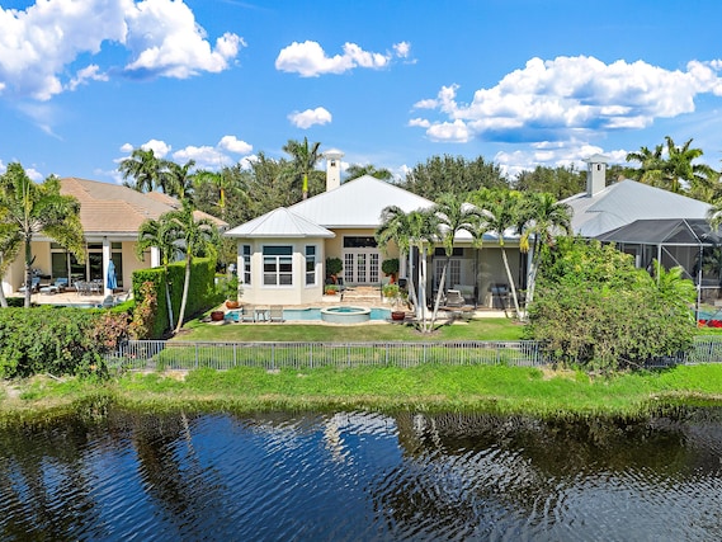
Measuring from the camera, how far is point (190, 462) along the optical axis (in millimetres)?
12202

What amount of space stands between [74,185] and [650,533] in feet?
96.7

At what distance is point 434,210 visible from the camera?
2000 cm

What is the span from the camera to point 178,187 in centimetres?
4515

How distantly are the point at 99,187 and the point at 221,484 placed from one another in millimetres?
24754

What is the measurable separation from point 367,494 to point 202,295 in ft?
55.9

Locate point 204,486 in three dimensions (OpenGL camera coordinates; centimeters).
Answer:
(-314, -434, -1124)

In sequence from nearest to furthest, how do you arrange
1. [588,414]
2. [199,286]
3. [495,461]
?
[495,461] → [588,414] → [199,286]

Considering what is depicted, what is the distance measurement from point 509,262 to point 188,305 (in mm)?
15137

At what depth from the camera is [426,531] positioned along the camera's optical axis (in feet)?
32.4

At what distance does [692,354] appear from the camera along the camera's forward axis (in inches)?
686

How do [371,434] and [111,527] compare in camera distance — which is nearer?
[111,527]

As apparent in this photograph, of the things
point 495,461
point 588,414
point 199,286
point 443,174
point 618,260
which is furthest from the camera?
point 443,174

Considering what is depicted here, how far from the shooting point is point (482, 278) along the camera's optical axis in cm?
2720

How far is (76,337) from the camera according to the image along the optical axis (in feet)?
52.5

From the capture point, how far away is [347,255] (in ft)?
102

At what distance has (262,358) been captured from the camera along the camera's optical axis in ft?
54.8

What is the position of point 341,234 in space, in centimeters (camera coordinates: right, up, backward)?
(-105, 204, -3088)

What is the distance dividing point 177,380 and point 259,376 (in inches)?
93.1

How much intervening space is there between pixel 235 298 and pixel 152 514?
17191 mm

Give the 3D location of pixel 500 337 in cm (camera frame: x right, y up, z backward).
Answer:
(503, -238, -2005)

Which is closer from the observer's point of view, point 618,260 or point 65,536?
point 65,536
